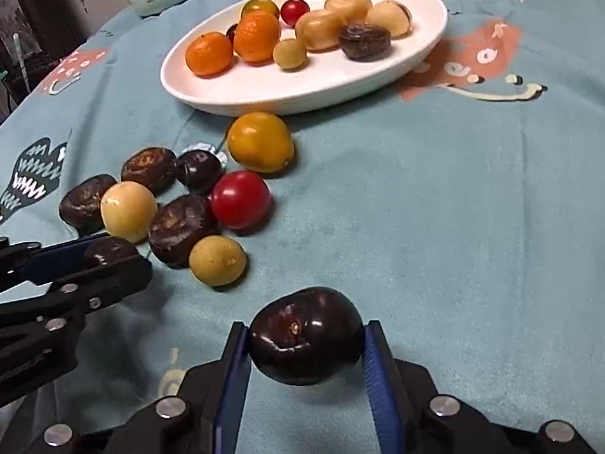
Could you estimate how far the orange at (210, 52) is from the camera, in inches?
12.1 inches.
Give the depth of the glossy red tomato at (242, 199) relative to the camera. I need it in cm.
20.1 centimeters.
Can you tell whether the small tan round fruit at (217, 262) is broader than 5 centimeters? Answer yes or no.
No.
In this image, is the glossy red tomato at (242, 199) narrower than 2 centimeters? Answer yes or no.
No.
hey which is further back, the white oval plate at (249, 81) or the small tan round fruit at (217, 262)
The white oval plate.
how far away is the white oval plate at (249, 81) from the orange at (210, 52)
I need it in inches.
1.9 inches.
